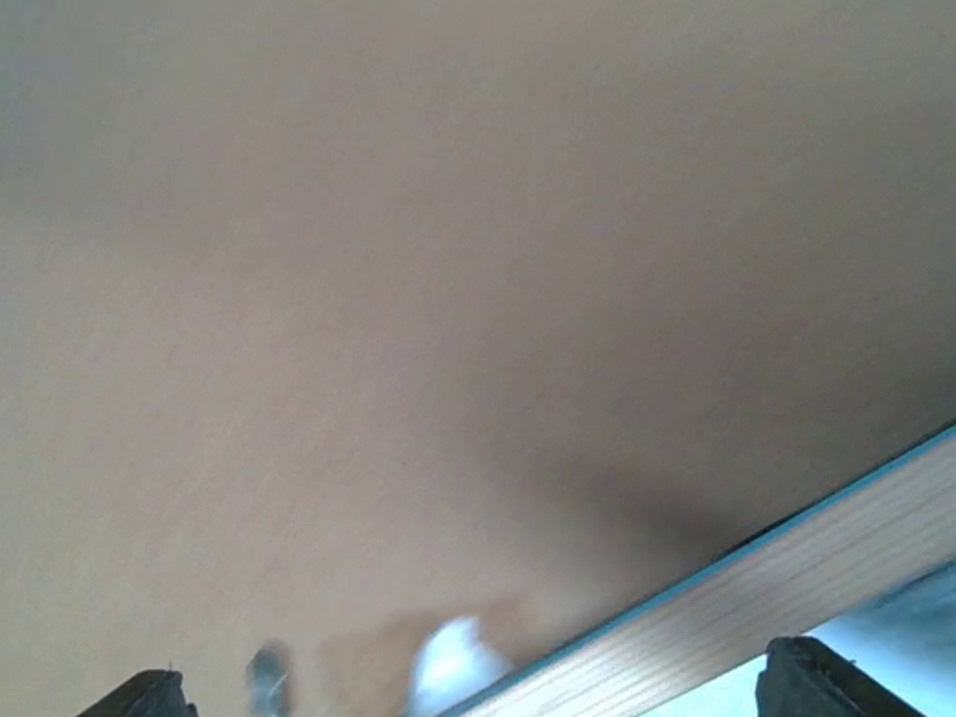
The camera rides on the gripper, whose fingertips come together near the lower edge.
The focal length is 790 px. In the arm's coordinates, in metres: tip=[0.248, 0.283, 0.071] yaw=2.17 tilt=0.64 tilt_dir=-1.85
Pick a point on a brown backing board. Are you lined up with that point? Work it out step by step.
Brown backing board: at (398, 300)
Spot straight below the gripper: (584, 621)
Error right in the image ~ -0.039 m
Error up in the image ~ 0.065 m
Image right, in the arm's axes = (cos(yaw), sin(yaw)) = (cos(2.17), sin(2.17)) = (-0.564, 0.826)
Image up, in the arm's axes = (-sin(yaw), cos(yaw)) = (-0.826, -0.564)
Move = error right * image right + error up * image up = -0.039 * (-0.564, 0.826) + 0.065 * (-0.826, -0.564) = (-0.032, -0.069) m
Target = tip + move = (0.248, 0.283) + (-0.032, -0.069) = (0.216, 0.214) m
Length of the move = sqrt((-0.032)**2 + (-0.069)**2) = 0.076 m
Lined up (within 0.02 m)? 0.076 >= 0.02, so no
